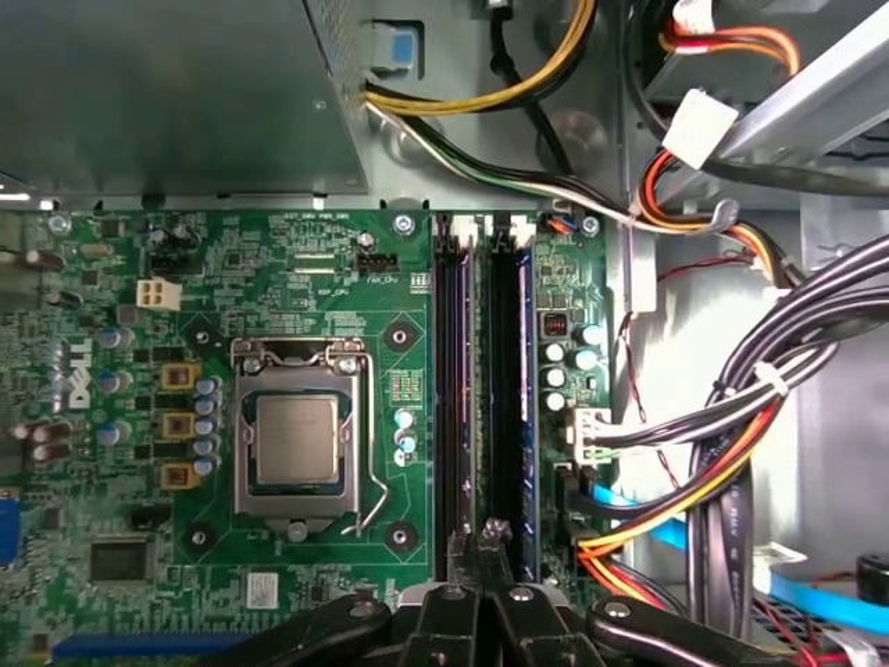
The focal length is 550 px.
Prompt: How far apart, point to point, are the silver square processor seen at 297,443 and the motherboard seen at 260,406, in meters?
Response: 0.020

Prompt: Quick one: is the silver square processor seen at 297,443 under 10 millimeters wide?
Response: nope

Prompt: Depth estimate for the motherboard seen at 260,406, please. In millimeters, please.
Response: 203

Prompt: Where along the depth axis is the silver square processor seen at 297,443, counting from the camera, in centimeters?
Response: 20.2

